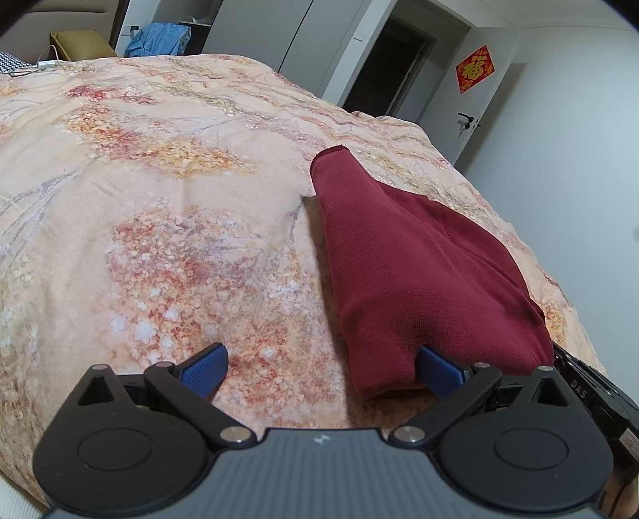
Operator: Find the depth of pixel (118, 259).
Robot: 5.9 inches.
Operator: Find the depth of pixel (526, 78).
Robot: 68.3 inches.
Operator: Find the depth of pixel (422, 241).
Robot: 7.9 inches.
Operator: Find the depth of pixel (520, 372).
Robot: 6.1 inches.
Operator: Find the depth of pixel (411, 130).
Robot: 50.1 inches.
